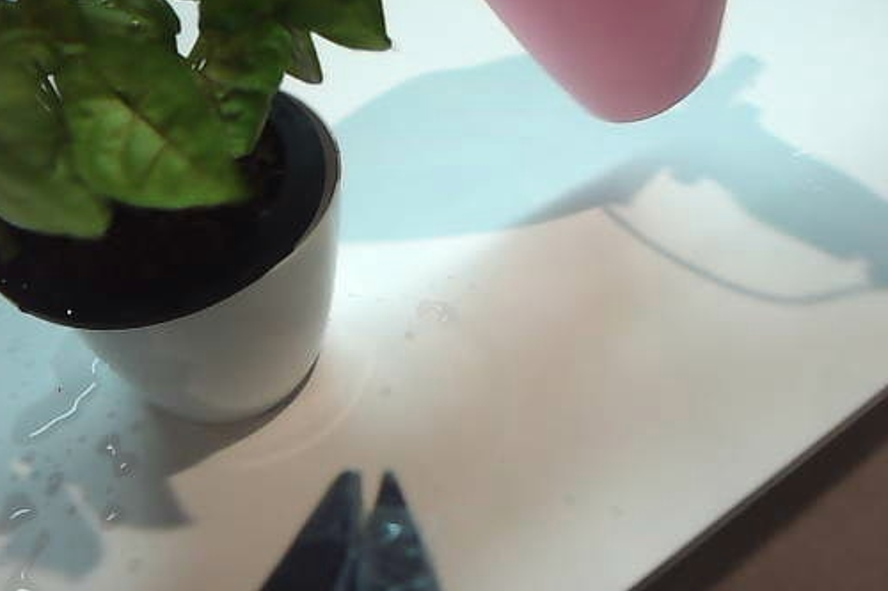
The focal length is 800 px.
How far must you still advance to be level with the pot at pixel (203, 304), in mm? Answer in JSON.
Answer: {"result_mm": 160}
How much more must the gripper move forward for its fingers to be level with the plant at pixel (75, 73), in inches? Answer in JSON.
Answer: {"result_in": 5.9}
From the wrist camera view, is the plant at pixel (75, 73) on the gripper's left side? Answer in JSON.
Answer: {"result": true}
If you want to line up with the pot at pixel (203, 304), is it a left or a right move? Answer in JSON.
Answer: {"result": "left"}
